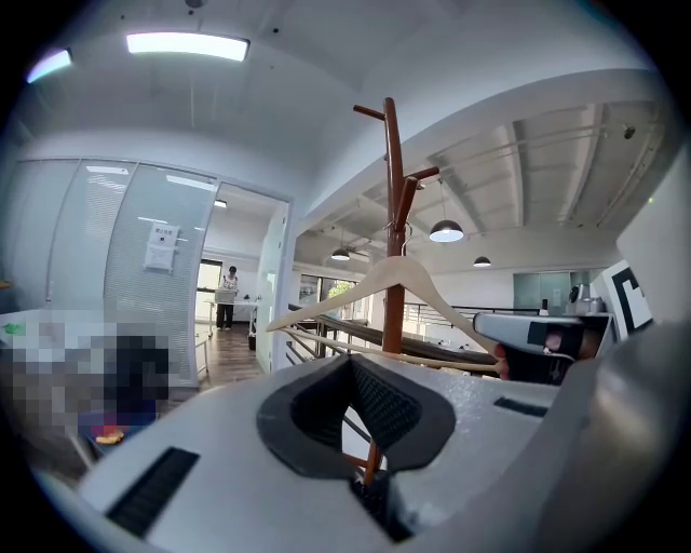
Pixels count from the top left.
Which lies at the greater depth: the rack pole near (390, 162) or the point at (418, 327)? The point at (418, 327)
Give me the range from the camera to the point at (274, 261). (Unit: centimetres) 206.5 cm
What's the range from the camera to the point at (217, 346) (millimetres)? 2473 mm
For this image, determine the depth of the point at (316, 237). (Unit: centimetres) 560.2 cm
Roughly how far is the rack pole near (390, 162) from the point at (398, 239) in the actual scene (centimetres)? 17.0 cm
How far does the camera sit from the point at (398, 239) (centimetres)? 27.1 cm
